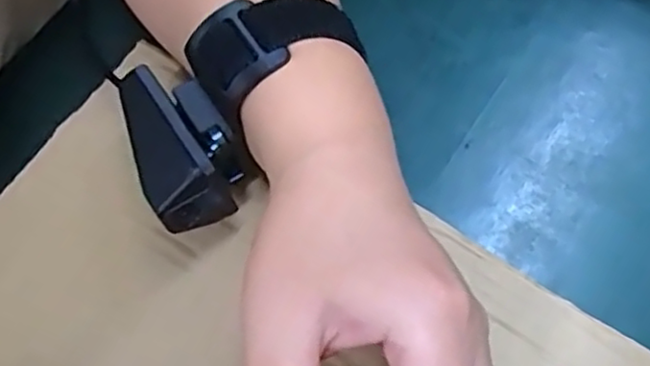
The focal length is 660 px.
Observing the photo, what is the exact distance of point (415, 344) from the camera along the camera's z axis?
7.21 inches

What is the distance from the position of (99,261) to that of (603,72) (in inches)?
9.58

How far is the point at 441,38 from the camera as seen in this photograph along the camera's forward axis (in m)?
0.320

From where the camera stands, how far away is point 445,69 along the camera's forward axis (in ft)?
1.029

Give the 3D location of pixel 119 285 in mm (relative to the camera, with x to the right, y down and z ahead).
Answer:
(-84, 44, 301)

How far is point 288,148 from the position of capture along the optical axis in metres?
0.245

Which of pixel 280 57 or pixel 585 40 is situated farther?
pixel 585 40

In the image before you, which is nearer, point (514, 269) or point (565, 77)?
point (514, 269)

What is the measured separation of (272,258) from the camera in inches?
8.11

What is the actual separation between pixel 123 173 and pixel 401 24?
14.6 centimetres

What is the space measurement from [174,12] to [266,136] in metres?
0.077

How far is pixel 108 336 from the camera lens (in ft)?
0.960

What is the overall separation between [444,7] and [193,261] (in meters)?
0.171

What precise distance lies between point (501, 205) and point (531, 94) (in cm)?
5.7

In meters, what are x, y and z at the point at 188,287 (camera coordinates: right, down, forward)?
(-0.055, 0.044, 0.294)

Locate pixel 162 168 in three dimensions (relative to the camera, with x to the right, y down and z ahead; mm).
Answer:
(-60, -5, 271)

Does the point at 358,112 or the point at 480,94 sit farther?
the point at 480,94

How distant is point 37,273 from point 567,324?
0.227m

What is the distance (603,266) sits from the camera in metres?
0.269

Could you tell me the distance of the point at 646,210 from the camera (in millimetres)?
275

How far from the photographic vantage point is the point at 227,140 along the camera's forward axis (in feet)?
0.898

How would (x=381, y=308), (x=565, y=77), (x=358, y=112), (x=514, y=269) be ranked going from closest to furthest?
(x=381, y=308) → (x=358, y=112) → (x=514, y=269) → (x=565, y=77)

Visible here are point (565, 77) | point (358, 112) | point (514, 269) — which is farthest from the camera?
point (565, 77)
